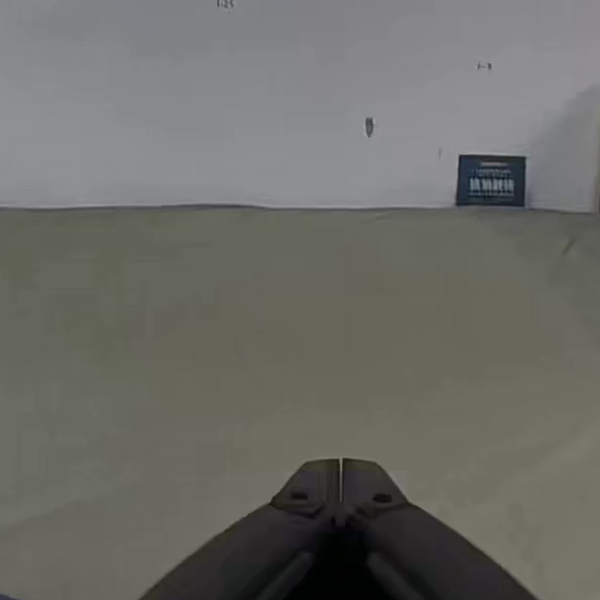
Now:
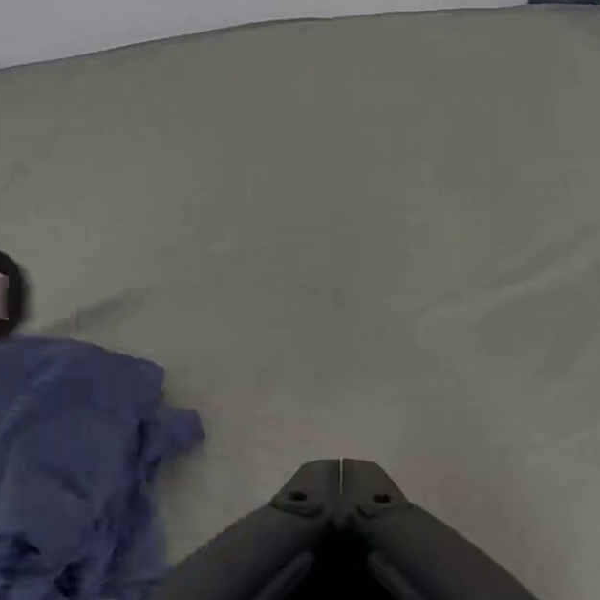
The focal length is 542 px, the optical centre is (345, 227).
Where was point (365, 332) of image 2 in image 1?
hidden
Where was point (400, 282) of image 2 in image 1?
hidden
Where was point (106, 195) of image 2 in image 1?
[40, 388]
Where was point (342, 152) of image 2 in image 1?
[275, 371]
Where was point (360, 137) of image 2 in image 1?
[292, 355]
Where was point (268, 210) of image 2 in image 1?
[203, 431]
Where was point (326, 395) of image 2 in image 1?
out of view
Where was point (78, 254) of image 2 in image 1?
[13, 452]
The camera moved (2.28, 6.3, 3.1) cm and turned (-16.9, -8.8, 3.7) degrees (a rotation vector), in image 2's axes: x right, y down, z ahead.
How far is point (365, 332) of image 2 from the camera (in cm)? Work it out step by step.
In image 1: hidden, so can't triangulate
Depth by eye ≈ 36.2 cm
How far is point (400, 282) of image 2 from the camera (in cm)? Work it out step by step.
In image 1: hidden, so can't triangulate
Depth by eye ≈ 39.9 cm
